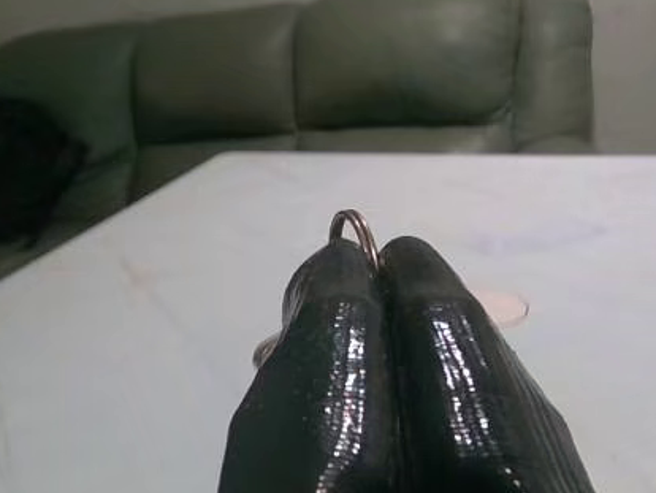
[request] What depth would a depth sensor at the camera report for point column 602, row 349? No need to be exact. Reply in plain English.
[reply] 35 cm or so.
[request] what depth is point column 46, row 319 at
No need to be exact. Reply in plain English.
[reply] It's roughly 45 cm from the lens.
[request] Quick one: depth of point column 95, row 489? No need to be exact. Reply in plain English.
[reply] 28 cm.
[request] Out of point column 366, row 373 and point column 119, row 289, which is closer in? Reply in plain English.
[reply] That would be point column 366, row 373.
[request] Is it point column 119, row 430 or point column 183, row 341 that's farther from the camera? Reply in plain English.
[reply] Point column 183, row 341 is further.
